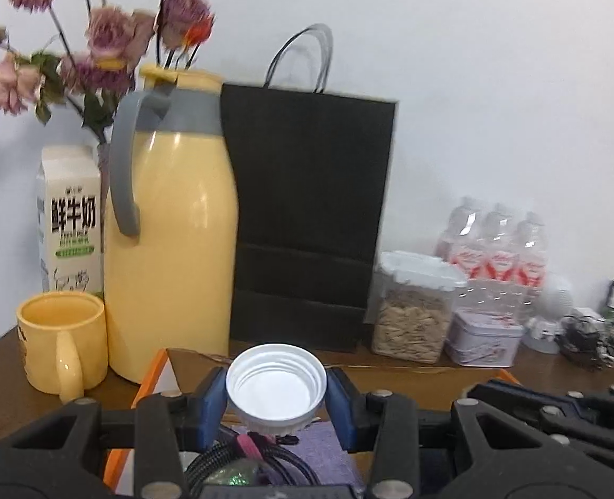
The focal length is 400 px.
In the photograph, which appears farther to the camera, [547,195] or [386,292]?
[547,195]

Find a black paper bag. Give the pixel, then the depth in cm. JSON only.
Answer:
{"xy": [307, 223], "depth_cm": 48.6}

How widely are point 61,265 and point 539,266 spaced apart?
69.5cm

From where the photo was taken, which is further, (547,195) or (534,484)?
(547,195)

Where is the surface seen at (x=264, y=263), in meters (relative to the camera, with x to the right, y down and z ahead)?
(-0.053, 0.017, 0.495)

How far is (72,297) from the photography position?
1.220 ft

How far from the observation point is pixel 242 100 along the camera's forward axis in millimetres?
463

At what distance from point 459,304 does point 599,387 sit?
282 mm

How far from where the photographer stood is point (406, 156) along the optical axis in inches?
22.73

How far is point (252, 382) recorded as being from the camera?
0.137 metres

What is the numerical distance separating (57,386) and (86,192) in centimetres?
23.0

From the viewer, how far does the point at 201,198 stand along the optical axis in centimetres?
34.9

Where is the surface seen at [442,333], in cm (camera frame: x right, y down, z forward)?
(18.1, 10.8, 49.5)

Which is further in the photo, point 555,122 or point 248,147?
point 555,122

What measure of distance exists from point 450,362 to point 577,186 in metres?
0.410

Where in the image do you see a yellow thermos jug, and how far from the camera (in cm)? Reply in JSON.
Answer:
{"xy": [170, 265], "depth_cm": 34.3}

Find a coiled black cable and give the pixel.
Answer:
[223,455]

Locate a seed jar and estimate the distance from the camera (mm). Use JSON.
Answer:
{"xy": [413, 318], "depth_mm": 489}

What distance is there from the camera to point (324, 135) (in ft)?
1.523

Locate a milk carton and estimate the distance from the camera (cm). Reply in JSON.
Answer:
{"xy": [70, 223], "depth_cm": 40.6}

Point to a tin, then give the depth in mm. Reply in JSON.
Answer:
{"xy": [482, 344], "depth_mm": 502}

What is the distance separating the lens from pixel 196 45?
33.0 centimetres

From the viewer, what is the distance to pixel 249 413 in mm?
124
